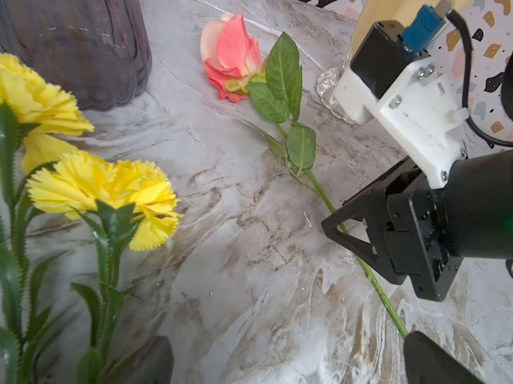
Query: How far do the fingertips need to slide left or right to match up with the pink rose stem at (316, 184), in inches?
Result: Right by 1.2 inches
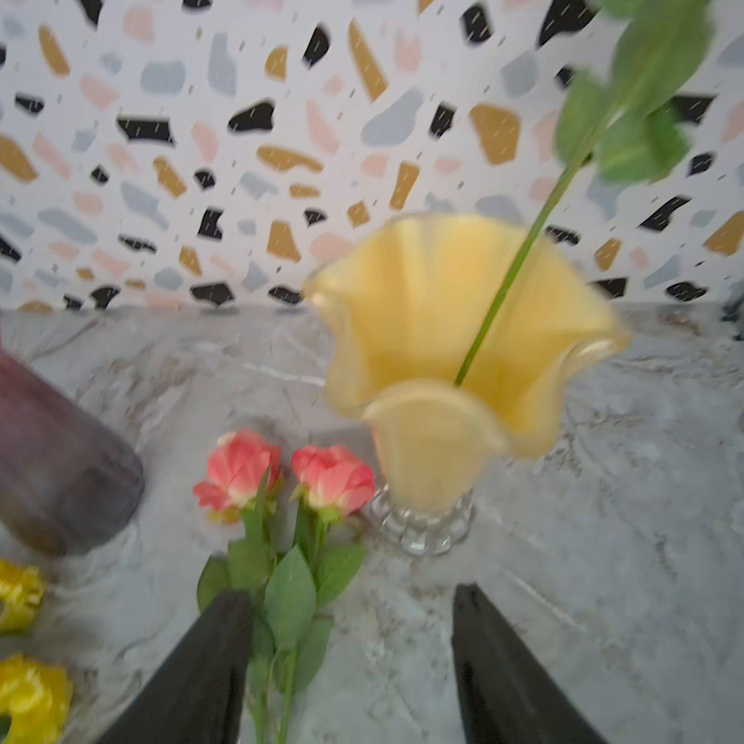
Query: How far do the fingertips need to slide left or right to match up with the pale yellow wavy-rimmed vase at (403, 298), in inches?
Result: Right by 1.2 inches
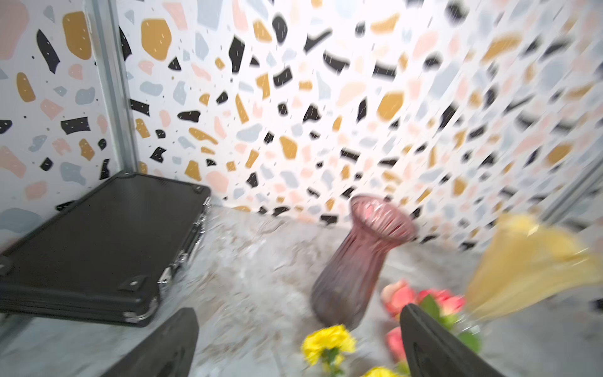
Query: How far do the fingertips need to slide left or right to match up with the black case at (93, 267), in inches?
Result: Left by 11.0 inches
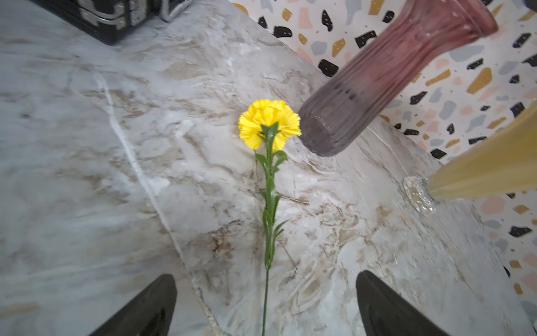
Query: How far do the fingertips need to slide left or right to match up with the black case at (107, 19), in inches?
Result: Left by 6.4 inches
